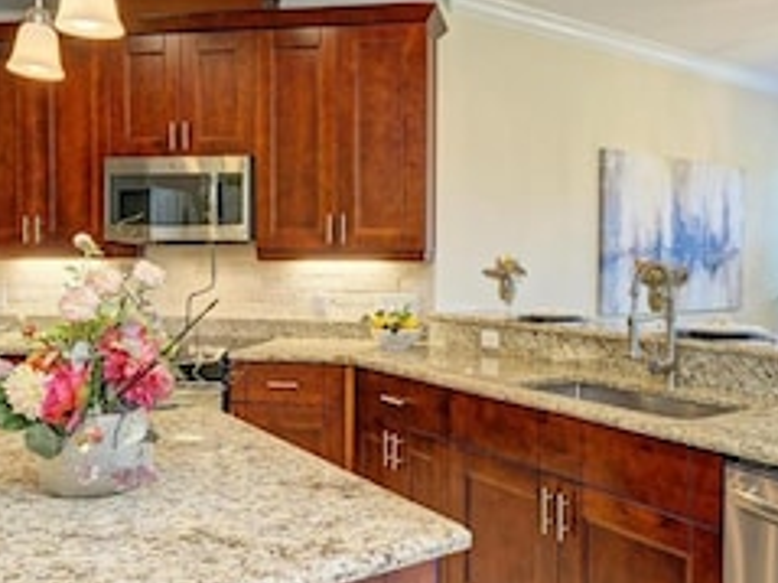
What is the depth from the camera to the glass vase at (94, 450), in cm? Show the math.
Edge pixels: (33, 458), (153, 458)
True span across the line of sight ≈ 21.1 cm
Apparent span = 153 - 33 = 120 px
Focal length ≈ 790 px
Depth = focal length · true span / apparent span = 790 · 21.1 / 120 = 138.9 cm
